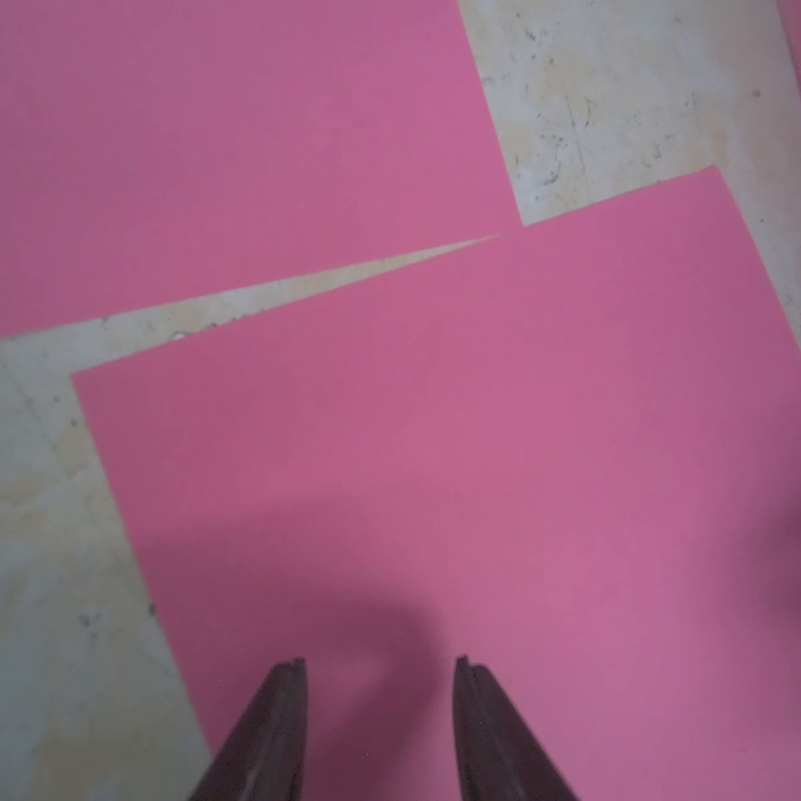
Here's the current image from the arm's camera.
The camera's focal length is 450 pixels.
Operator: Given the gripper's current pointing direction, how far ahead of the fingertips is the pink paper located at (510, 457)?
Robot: 31 mm
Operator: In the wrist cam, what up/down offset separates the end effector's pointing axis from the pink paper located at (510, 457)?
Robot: up 30 mm
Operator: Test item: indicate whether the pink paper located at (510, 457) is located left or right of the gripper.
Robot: right
